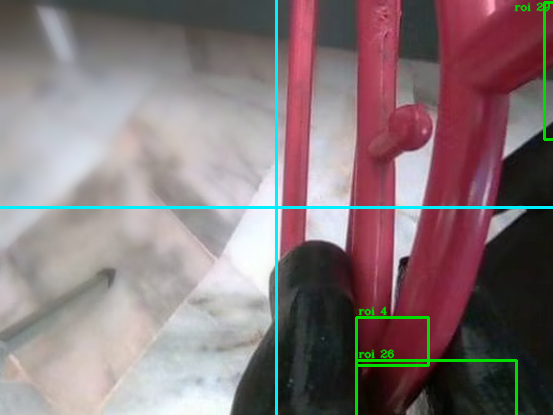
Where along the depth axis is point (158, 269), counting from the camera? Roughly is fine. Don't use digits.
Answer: eight hundred ninety millimetres
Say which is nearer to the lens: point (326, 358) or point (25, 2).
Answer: point (326, 358)
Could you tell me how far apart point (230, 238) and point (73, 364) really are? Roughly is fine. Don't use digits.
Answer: three hundred twenty-six millimetres
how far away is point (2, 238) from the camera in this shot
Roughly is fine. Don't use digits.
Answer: nine hundred eight millimetres
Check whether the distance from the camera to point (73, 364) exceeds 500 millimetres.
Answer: yes
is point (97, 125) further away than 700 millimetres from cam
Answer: yes
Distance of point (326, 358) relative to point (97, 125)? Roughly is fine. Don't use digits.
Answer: one thousand fifty-seven millimetres
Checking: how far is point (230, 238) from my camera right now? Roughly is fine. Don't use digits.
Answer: nine hundred twenty-five millimetres
